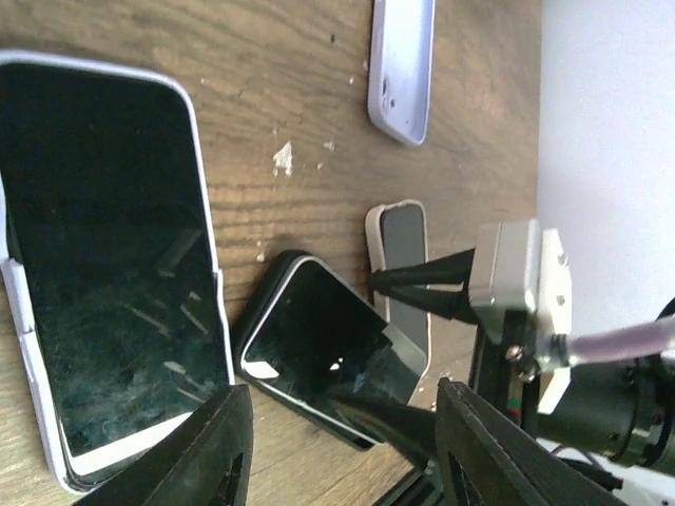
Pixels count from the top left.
The surface at [291, 245] is more remote from the camera than the surface at [477, 475] by 17 centimeters.
Between the surface at [319, 348] and the surface at [485, 71], the nearer to the camera turns out to be the surface at [319, 348].
From the camera's viewpoint, the farther of the surface at [586, 296] and the surface at [208, 356] is the surface at [586, 296].
